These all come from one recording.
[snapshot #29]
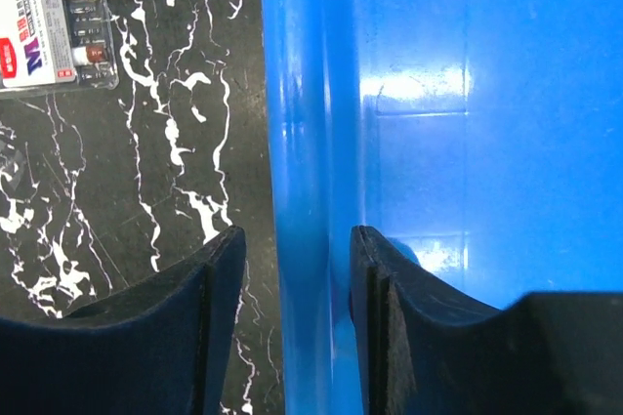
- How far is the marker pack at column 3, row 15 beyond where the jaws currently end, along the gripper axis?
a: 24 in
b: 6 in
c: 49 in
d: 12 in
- b: 6 in
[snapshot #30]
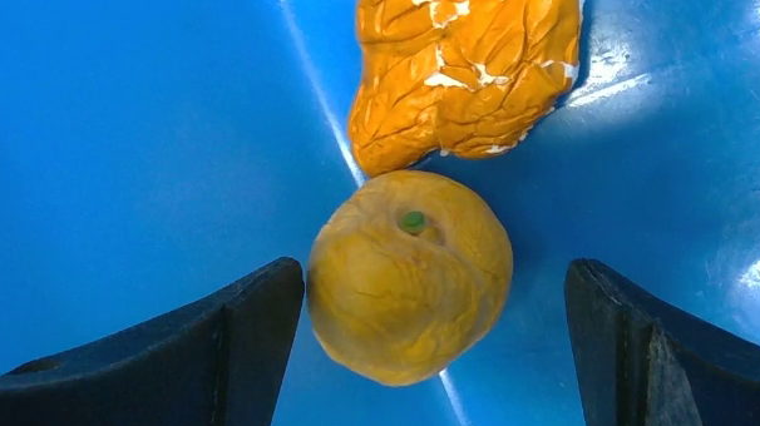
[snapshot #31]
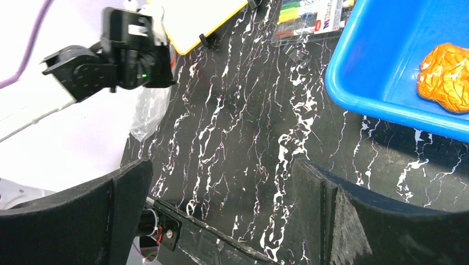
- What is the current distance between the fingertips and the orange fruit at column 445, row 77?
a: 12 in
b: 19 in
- a: 12 in
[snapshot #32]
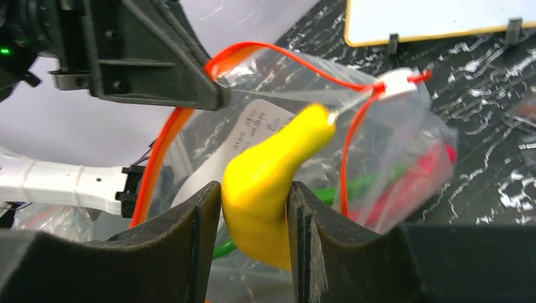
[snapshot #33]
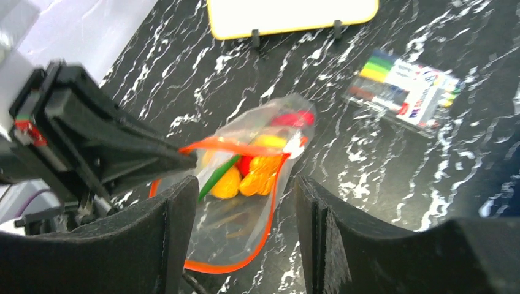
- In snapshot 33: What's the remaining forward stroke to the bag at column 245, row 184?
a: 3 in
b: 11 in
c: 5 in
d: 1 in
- c: 5 in
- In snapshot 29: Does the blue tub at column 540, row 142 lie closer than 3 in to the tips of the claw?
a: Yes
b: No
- b: No
